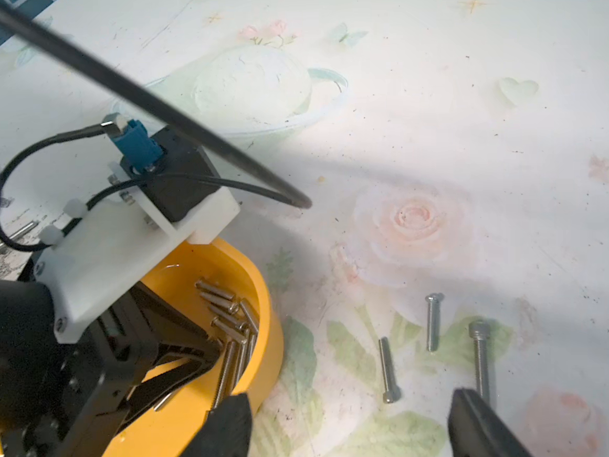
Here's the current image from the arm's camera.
Right now, the screw at column 435, row 298 is 16 centimetres from the gripper tips.
